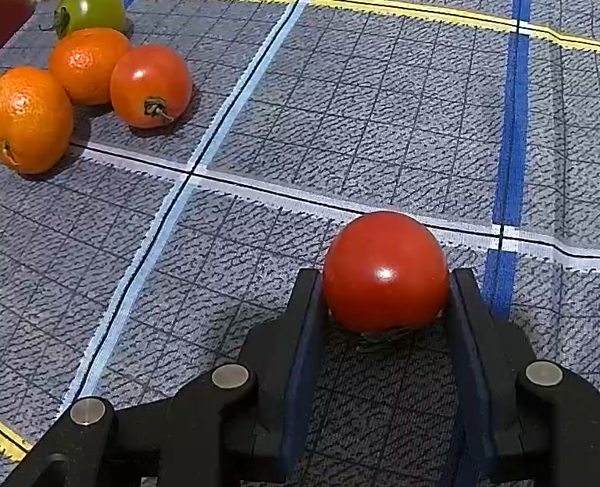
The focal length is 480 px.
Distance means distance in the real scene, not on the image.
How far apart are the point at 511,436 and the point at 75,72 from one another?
18.4 cm

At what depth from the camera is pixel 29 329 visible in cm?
14.1

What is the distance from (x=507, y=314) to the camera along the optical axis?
4.74 inches

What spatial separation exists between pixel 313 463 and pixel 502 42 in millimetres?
174

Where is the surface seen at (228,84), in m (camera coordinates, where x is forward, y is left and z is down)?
(0.184, 0.030, -0.062)

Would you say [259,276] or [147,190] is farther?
[147,190]

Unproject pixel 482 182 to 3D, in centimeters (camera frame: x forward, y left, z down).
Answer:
(14.3, -5.7, -1.9)

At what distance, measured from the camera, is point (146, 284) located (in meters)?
0.14

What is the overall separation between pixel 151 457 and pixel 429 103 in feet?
0.47

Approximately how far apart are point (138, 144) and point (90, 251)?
47 mm

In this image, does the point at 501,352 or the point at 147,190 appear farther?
the point at 147,190

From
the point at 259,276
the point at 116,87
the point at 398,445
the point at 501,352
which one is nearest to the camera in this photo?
the point at 501,352

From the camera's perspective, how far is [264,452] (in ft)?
0.24

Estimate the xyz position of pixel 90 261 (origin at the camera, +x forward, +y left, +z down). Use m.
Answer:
(0.151, 0.070, 0.008)

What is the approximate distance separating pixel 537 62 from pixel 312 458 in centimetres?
16.6

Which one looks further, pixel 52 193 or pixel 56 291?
pixel 52 193

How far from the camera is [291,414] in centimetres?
7.9

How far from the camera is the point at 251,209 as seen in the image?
5.98 inches

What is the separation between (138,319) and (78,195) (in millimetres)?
59

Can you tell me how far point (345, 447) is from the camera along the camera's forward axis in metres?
0.11

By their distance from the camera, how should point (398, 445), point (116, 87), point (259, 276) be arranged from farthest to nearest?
point (116, 87), point (259, 276), point (398, 445)

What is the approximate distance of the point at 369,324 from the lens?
4.24 inches

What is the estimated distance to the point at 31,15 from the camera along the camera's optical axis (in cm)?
25.4
